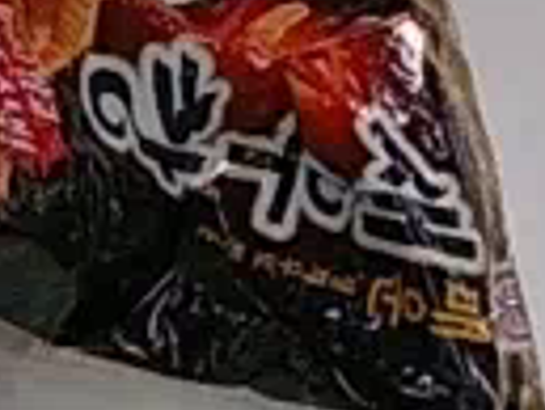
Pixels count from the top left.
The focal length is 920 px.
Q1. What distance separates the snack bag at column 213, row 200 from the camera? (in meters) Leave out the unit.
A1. 0.23

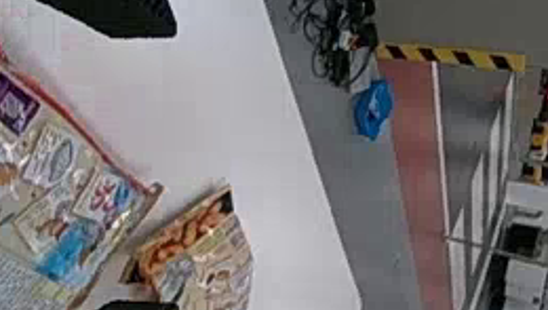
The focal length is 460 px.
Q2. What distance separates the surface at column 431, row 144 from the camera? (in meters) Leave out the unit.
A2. 3.73

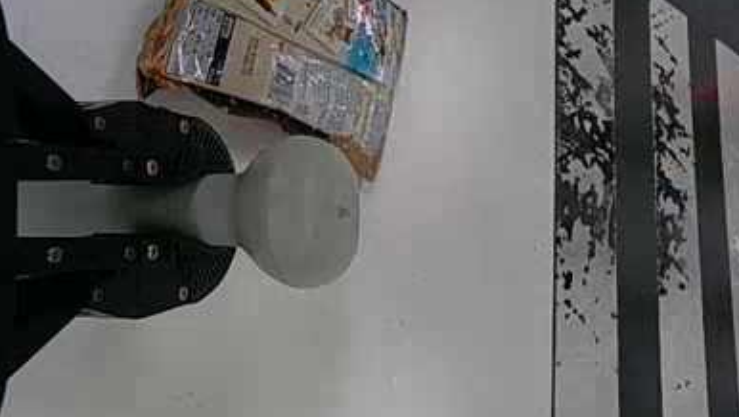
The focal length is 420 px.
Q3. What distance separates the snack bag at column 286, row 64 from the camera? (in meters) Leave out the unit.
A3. 0.30

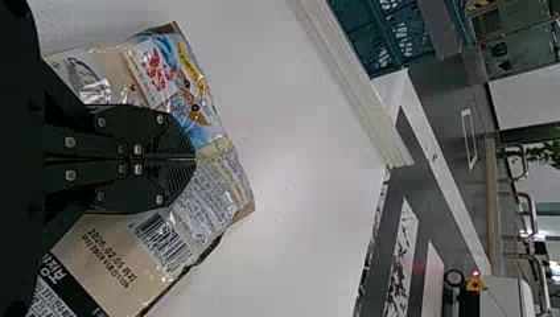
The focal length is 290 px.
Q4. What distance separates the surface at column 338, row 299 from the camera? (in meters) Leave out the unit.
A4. 0.37

